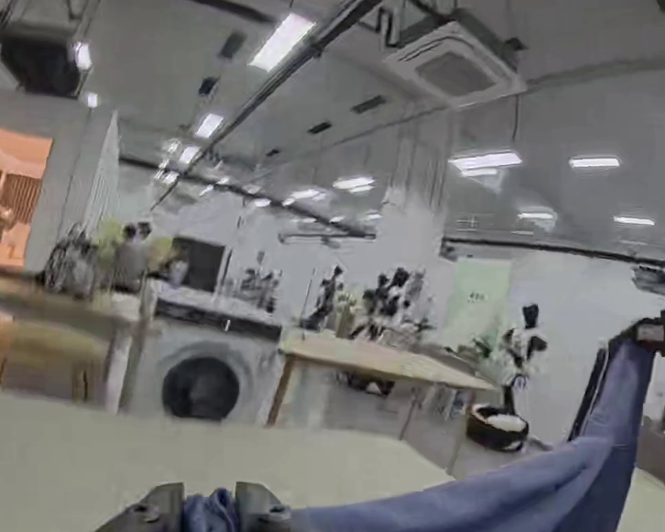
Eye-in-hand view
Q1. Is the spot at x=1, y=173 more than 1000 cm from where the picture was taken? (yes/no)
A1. No.

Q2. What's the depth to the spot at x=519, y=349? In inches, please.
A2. Maybe 158.4 in.

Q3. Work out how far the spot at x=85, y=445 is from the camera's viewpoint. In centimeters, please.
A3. I'd estimate 68.7 cm.

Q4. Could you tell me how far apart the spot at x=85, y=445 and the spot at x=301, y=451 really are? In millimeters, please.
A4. About 641 mm, straight-line.

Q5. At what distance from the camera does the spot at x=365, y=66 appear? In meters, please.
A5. About 7.151 m from the camera.

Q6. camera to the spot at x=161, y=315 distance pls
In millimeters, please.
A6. It's roughly 1454 mm from the lens.

